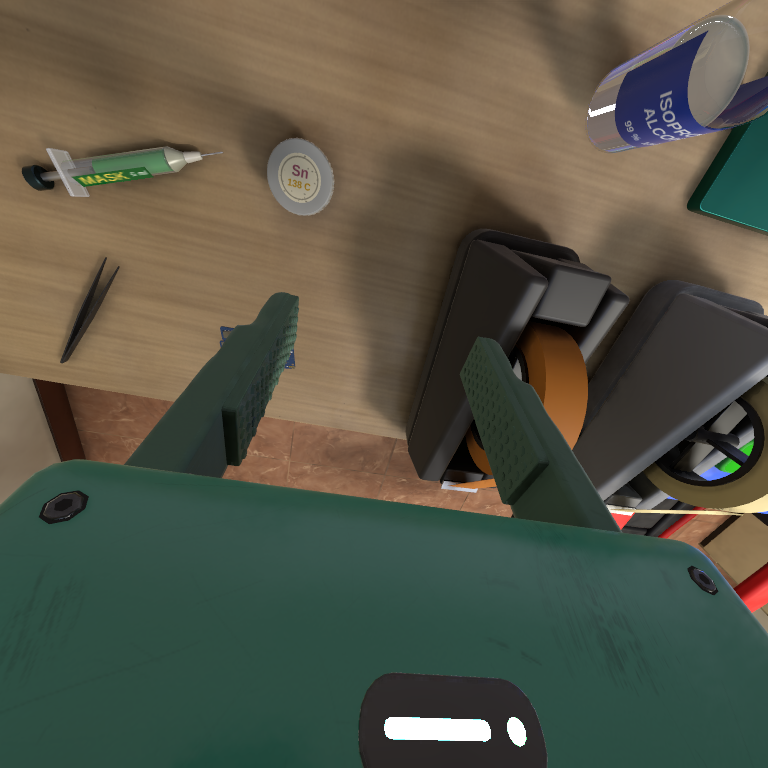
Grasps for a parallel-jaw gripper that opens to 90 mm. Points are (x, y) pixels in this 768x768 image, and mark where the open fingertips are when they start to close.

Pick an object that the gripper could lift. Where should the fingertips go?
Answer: [[298, 229], [316, 126]]

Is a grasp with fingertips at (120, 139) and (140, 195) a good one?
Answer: Yes

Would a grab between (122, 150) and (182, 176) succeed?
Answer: No

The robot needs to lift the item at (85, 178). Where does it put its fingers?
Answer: [[131, 131], [159, 197]]

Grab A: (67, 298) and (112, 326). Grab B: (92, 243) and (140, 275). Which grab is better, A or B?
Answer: A

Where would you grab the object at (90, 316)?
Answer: [[69, 303], [107, 327]]

